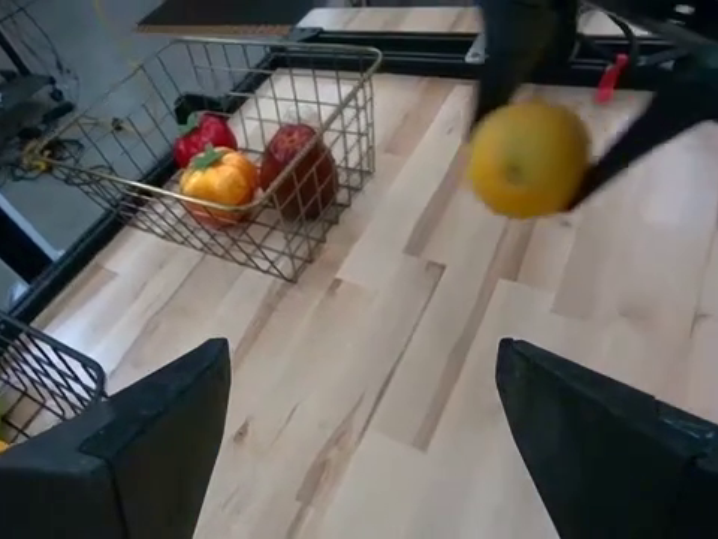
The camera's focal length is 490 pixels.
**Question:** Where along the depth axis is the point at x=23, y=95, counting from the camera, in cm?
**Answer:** 272.1 cm

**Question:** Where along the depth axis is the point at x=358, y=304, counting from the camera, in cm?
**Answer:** 40.9 cm

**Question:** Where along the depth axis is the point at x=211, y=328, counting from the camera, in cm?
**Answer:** 41.9 cm

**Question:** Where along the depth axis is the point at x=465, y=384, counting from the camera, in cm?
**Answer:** 34.8 cm

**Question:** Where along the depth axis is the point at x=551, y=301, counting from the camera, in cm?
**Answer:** 38.0 cm

